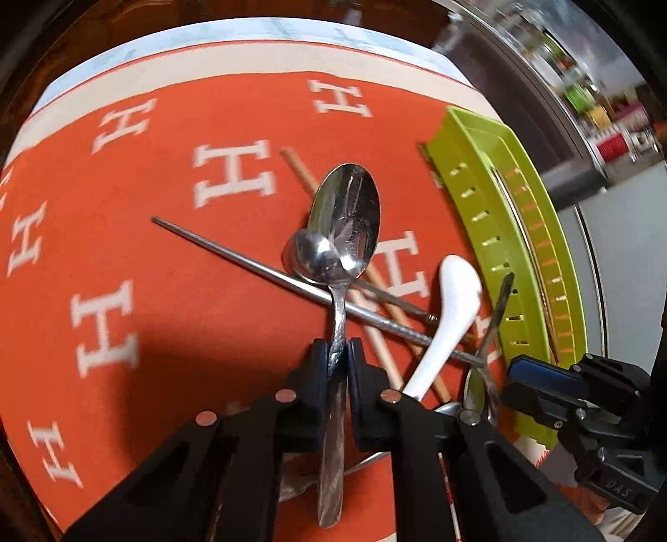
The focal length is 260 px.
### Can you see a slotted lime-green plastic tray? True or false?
true

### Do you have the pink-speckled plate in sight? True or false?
false

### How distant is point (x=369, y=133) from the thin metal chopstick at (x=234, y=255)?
about 0.137 meters

